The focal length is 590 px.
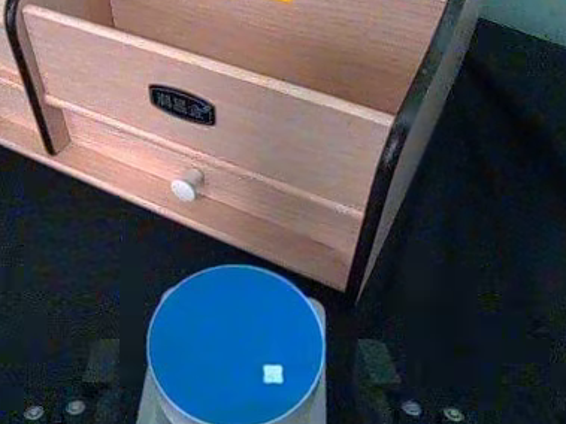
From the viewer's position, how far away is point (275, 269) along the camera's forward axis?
10.38 inches

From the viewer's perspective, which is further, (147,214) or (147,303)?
(147,214)

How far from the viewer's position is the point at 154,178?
281 mm

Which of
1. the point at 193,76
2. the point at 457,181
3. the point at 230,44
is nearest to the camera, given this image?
the point at 193,76

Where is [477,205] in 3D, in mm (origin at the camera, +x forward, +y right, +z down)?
(289, 90, -4)

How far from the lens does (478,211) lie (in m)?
0.29

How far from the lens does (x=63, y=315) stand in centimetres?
24.2

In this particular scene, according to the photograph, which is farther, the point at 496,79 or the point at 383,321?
the point at 496,79

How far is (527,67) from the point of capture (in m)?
0.35

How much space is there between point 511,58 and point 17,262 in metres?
0.30

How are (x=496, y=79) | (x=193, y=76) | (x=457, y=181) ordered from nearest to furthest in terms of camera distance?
1. (x=193, y=76)
2. (x=457, y=181)
3. (x=496, y=79)

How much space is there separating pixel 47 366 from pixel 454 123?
9.33 inches

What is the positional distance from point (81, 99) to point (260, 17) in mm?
88

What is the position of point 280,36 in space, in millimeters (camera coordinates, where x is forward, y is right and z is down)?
(255, -1, -77)

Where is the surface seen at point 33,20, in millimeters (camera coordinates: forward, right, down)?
(230, -104, -80)

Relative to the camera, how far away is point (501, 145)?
1.033 ft

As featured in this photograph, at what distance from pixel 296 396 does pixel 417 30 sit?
0.14 meters

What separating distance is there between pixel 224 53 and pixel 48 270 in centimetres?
13.0

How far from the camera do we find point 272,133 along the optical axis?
219 mm

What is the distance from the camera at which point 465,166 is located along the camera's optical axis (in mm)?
306

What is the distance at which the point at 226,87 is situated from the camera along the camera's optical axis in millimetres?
212

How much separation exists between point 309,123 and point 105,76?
0.301 ft
